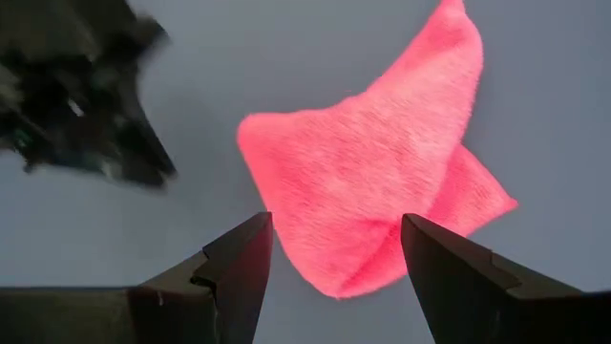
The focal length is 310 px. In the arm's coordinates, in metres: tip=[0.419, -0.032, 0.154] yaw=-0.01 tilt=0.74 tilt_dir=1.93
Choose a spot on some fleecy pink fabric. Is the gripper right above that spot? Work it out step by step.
Fleecy pink fabric: pixel (357, 162)
Where the gripper would land: (377, 251)
Offset right in the image ≈ -0.009 m
Offset up in the image ≈ 0.064 m
Image right, in the arm's axes = (cos(yaw), sin(yaw)) = (cos(-0.01), sin(-0.01)) = (1.000, -0.010)
Image up, in the arm's axes = (-sin(yaw), cos(yaw)) = (0.010, 1.000)
Move = offset right × image right + offset up × image up = -0.009 × (1.000, -0.010) + 0.064 × (0.010, 1.000) = (-0.008, 0.064) m
Target = tip + move = (0.419, -0.032) + (-0.008, 0.064) = (0.411, 0.032) m
Length of the move = √((-0.008)² + 0.064²) = 0.064 m
Lined up (within 0.02 m)? 0.064 ≥ 0.02, so no
